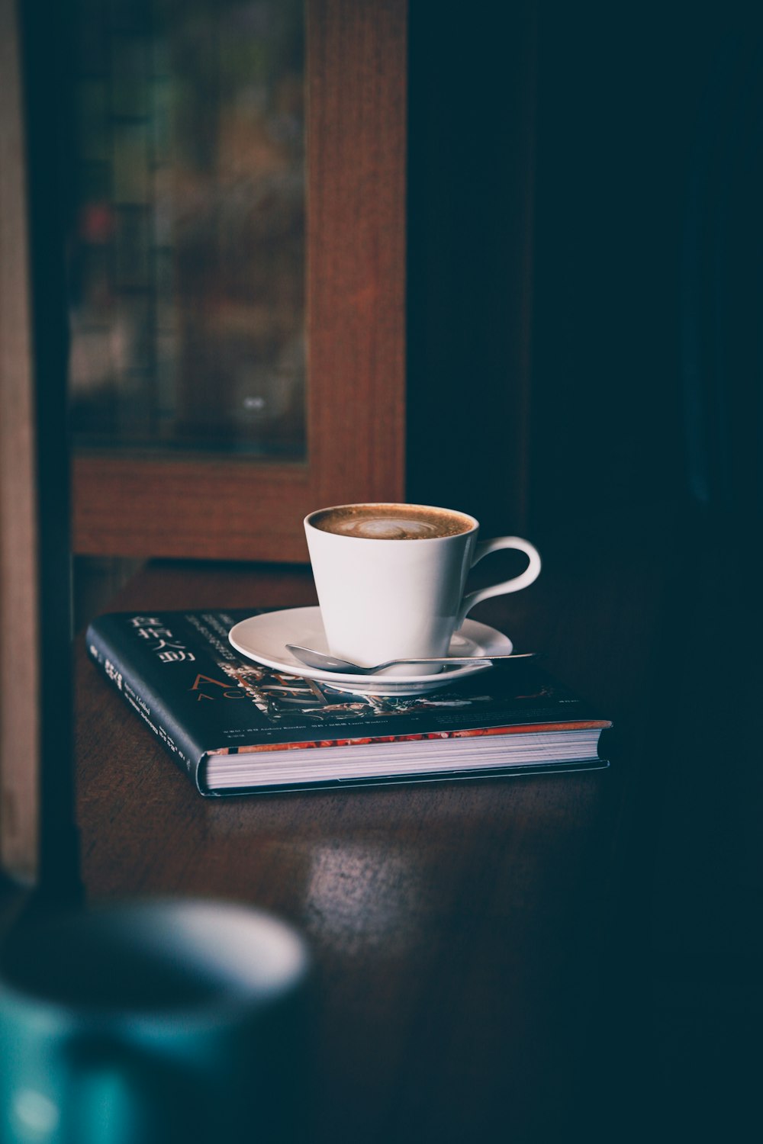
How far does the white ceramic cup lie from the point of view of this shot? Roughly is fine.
Roughly 94cm.
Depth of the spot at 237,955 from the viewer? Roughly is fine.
Roughly 61cm.
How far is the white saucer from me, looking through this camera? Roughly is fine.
Roughly 100cm.
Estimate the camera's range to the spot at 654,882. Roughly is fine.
Roughly 85cm.
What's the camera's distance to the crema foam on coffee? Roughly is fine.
Roughly 100cm.
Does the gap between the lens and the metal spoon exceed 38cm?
Yep.
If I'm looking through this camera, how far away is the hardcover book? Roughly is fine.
Roughly 88cm.
